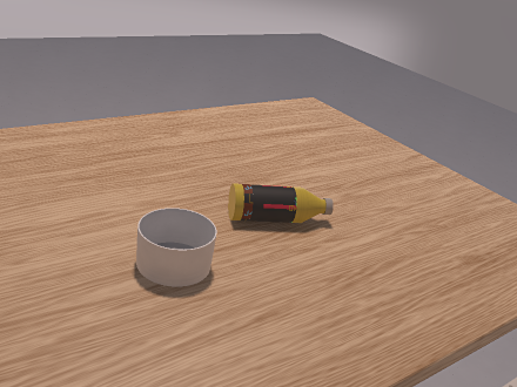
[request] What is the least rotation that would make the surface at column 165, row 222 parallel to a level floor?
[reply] 89 deg
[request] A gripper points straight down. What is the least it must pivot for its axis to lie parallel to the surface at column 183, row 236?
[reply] 3 deg
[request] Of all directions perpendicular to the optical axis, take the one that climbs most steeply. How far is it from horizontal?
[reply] 63 deg
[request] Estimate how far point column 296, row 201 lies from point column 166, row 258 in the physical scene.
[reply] 29.2 cm
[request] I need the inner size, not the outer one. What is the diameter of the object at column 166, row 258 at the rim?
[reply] 11.2 cm
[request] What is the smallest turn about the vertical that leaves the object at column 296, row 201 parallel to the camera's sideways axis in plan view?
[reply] 11 deg
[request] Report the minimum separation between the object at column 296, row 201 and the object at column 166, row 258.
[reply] 9.8 cm
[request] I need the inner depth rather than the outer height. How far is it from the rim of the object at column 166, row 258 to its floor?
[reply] 6.2 cm
